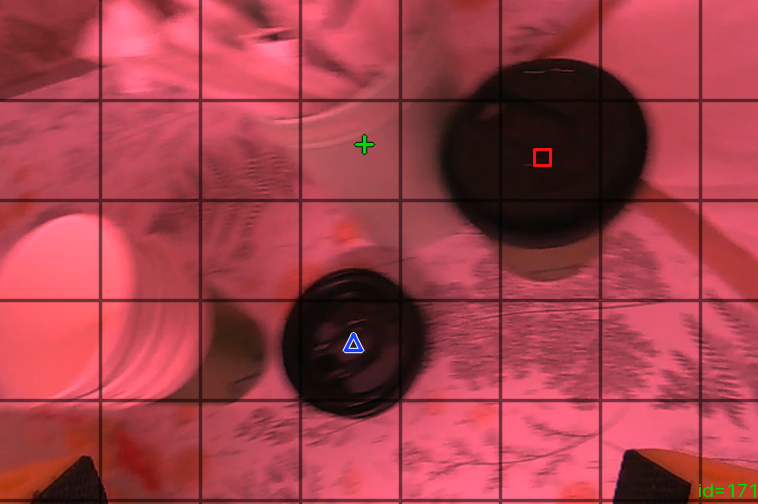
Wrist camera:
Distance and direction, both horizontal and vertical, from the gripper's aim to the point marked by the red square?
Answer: About 76 mm to the right and 26 mm up.
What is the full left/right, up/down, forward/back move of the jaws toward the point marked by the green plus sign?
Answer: Travel 5 mm to the right, 26 mm up and 170 mm forward.
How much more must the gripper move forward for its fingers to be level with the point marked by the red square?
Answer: Around 144 mm to go.
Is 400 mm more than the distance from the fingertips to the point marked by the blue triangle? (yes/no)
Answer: yes
